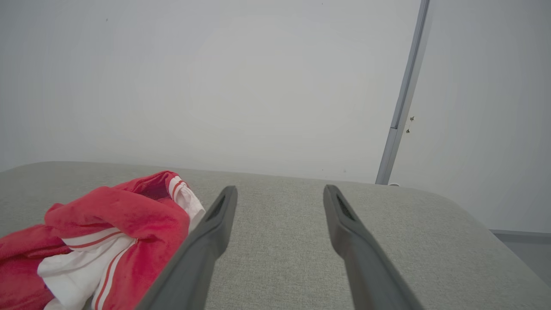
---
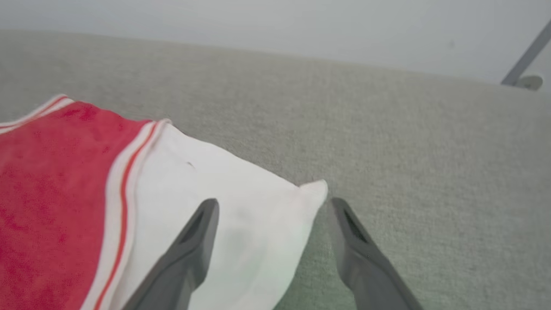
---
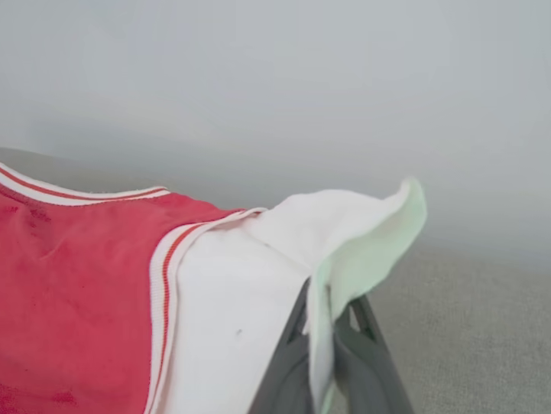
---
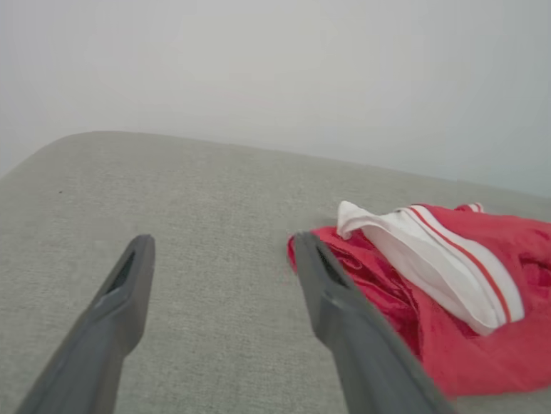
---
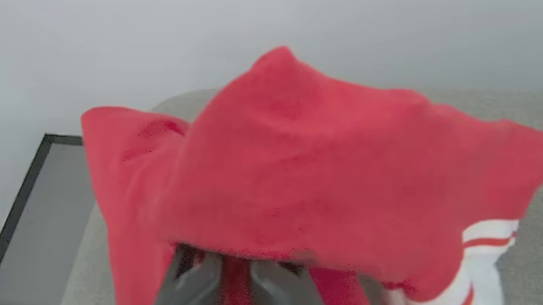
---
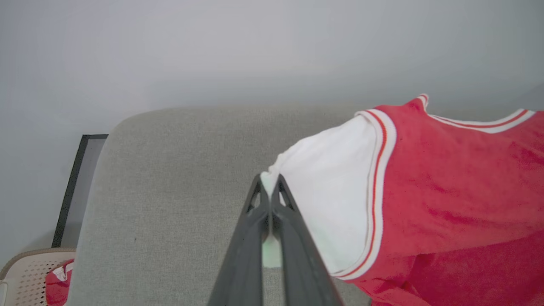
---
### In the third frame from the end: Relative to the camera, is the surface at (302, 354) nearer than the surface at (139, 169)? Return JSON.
{"estimate": true}

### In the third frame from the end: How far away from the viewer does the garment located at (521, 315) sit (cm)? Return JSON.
{"estimate_cm": 24.1}

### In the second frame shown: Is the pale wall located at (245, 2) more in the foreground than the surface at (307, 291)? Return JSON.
{"estimate": false}

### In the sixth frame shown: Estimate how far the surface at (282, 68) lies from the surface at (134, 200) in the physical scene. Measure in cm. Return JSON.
{"estimate_cm": 33.9}

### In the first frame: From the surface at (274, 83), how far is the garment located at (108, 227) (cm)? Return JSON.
{"estimate_cm": 46.8}

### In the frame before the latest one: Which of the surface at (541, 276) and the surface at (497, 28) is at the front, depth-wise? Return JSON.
{"estimate": "surface at (541, 276)"}

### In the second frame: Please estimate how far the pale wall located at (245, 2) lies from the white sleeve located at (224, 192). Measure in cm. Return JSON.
{"estimate_cm": 32.7}

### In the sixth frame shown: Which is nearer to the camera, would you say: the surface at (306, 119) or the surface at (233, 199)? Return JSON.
{"estimate": "surface at (233, 199)"}

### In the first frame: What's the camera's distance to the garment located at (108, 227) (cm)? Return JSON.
{"estimate_cm": 23.2}

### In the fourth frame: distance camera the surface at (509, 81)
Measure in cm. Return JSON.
{"estimate_cm": 58.1}

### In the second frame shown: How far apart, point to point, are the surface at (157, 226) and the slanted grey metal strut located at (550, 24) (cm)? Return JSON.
{"estimate_cm": 52.1}

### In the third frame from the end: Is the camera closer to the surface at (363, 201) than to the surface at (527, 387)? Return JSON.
{"estimate": false}

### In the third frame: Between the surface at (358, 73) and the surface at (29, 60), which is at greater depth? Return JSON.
{"estimate": "surface at (29, 60)"}

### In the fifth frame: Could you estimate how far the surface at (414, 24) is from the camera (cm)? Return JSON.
{"estimate_cm": 40.4}

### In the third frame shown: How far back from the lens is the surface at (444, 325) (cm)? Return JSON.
{"estimate_cm": 29.8}

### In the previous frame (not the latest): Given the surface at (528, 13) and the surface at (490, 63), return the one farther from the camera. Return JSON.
{"estimate": "surface at (490, 63)"}

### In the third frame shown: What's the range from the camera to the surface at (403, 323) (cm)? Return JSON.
{"estimate_cm": 30.2}

